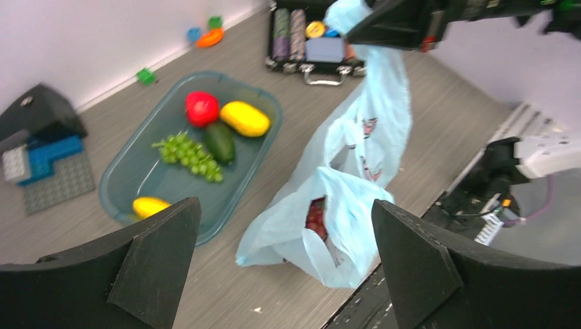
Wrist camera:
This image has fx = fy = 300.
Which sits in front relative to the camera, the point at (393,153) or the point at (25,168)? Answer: the point at (393,153)
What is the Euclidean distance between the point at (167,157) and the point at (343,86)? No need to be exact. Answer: about 463 millimetres
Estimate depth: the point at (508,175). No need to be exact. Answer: about 538 millimetres
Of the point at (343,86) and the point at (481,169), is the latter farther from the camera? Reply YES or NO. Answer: NO
